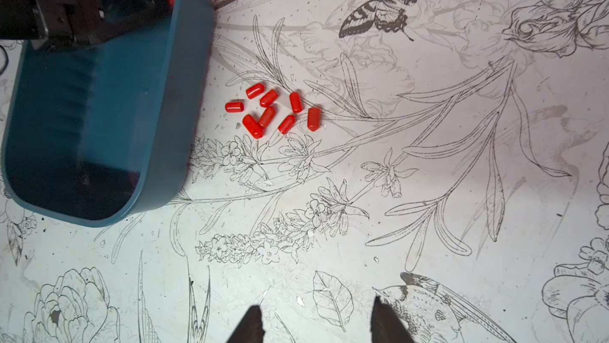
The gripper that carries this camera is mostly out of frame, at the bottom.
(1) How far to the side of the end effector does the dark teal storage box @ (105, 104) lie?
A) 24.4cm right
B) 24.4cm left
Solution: B)
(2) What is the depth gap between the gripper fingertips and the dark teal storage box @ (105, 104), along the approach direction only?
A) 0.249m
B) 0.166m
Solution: A)
